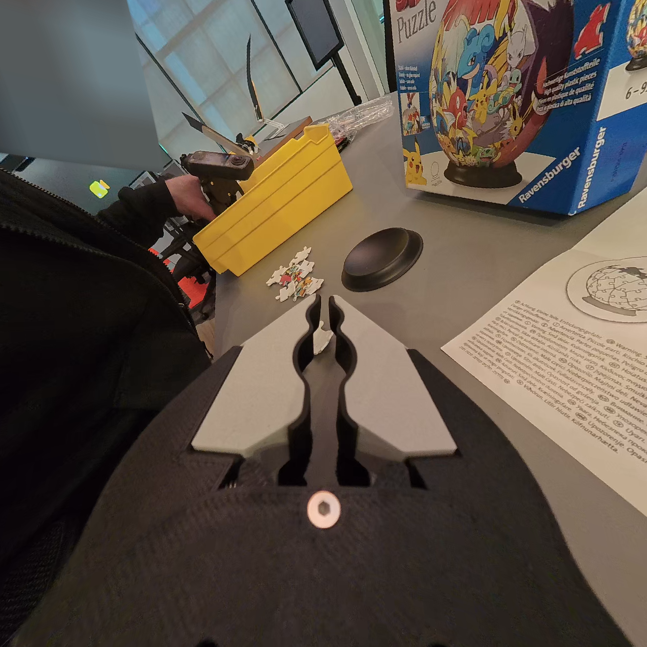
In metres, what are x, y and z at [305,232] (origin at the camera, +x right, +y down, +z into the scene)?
(-0.031, -0.160, 0.474)

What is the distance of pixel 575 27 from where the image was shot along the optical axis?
0.137 m

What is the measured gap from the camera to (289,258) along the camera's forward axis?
0.436 m

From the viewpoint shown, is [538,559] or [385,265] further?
[385,265]

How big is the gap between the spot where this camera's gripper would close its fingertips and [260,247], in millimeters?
377

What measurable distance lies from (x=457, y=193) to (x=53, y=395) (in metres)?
0.373

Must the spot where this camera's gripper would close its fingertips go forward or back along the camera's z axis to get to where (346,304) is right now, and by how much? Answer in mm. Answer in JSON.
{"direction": "back", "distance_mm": 31}

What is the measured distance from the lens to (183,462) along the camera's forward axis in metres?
0.061

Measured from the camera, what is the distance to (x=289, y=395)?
7.7 cm

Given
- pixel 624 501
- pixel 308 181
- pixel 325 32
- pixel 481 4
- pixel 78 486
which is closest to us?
pixel 624 501

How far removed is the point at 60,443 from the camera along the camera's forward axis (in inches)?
7.84

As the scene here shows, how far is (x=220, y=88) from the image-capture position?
399.6 centimetres

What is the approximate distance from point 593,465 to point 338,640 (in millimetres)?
130

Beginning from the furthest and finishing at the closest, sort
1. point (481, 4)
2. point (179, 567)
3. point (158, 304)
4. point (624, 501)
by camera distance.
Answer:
point (158, 304) → point (481, 4) → point (624, 501) → point (179, 567)

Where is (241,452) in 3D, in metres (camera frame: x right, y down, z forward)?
(-0.019, 0.030, 0.063)

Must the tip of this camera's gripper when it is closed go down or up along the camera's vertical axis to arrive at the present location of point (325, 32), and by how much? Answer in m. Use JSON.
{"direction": "up", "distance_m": 1.465}

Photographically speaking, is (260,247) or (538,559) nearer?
(538,559)

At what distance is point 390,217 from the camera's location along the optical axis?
0.335 m

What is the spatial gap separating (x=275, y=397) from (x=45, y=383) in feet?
0.738

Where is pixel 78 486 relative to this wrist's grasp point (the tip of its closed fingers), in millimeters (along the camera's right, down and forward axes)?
(-180, 134, 47)

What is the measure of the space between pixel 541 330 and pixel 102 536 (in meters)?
0.196

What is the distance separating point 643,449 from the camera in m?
0.104

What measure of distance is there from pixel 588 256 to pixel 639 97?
0.082 meters

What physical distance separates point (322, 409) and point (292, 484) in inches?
2.04

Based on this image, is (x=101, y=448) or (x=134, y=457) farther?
(x=101, y=448)

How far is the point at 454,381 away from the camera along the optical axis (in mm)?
162

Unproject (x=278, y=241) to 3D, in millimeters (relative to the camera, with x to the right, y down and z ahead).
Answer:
(-82, -149, 493)
